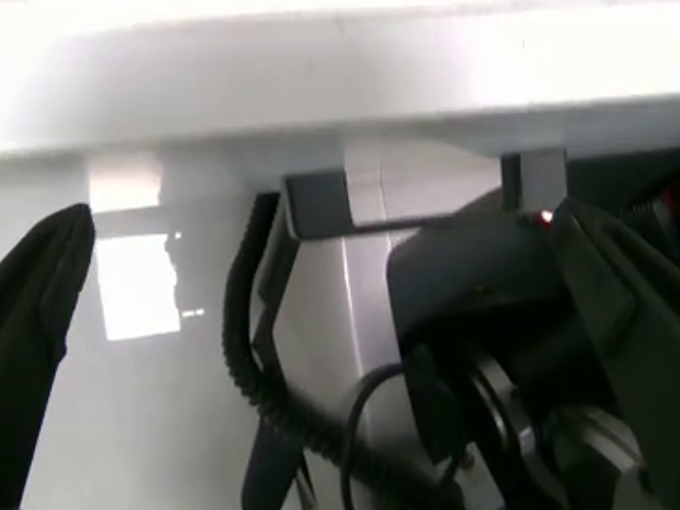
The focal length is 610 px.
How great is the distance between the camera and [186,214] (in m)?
0.579

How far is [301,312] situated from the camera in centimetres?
43.5

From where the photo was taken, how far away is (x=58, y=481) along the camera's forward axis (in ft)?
1.867

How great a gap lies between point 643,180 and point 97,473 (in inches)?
21.61

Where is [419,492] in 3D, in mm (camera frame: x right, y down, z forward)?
(54, 165, 427)

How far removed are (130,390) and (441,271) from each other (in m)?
0.333

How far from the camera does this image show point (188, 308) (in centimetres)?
59.0

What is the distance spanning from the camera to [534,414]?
0.496 m

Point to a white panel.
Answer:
(286, 69)

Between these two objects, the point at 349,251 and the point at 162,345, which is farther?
the point at 162,345

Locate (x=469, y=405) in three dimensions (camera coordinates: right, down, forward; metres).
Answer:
(0.102, 0.121, 0.497)

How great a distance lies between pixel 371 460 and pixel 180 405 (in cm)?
25.6

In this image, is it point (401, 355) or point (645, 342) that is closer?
point (645, 342)

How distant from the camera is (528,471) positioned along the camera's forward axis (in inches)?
19.20

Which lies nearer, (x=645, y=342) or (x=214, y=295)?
(x=645, y=342)

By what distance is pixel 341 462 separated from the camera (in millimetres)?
417

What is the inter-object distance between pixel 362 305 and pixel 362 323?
0.013m

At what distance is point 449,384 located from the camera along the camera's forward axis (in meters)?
0.462
